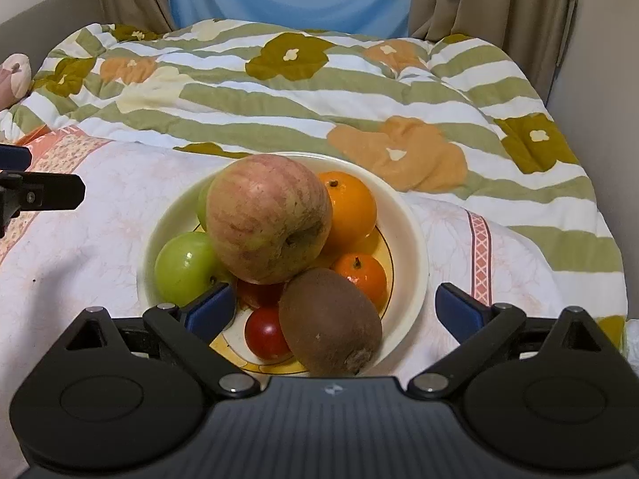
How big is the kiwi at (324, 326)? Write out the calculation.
Actual size ≈ 4.8 cm
Endpoints: (292, 354), (363, 293)
Apparent size = sqrt((363 - 292)^2 + (354 - 293)^2) = 94 px
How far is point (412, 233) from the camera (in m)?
0.229
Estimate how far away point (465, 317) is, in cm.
10.7
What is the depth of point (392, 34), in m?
1.277
